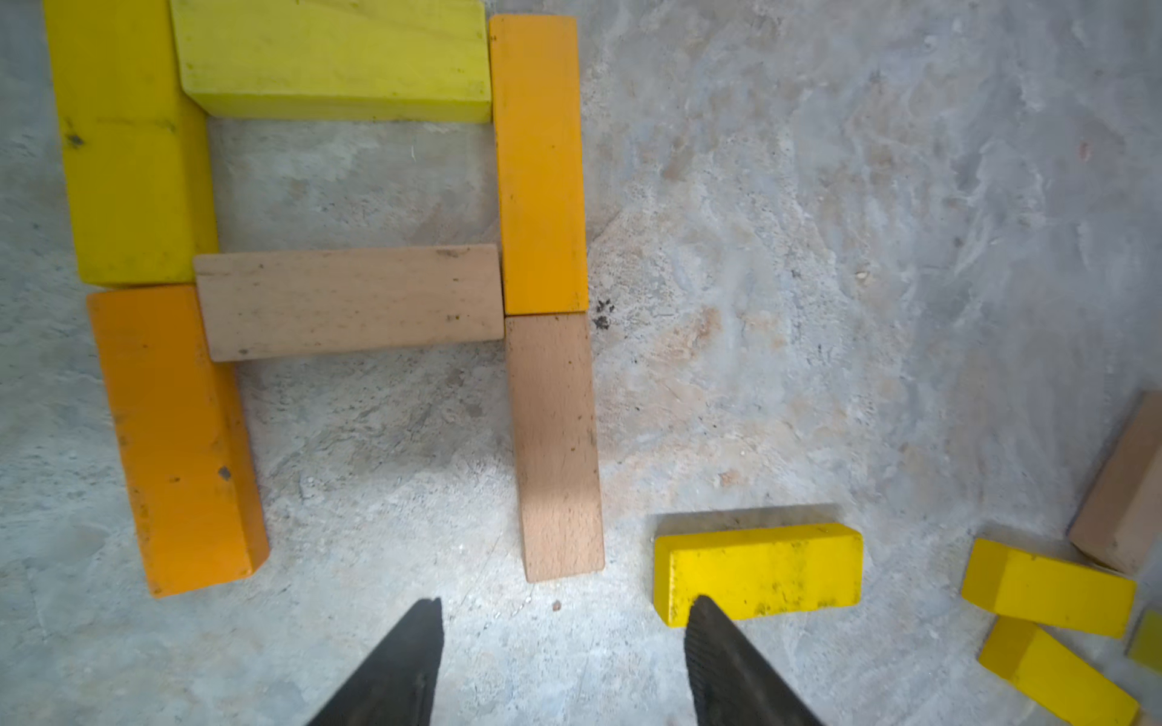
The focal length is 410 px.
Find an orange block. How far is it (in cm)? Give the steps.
Location: (175, 404)
Edges: (150, 287), (213, 583)
Size in the image = √((213 - 150)² + (583 - 287)²) = 303 px
True size ≈ 8.6 cm
Distance = focal length × true size / size in the image = 410 × 8.6 / 303 = 11.6 cm
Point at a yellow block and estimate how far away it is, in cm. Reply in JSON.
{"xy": [776, 570], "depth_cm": 16.5}
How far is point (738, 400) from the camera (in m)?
0.172
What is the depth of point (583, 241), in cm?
14.1
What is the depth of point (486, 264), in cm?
13.5
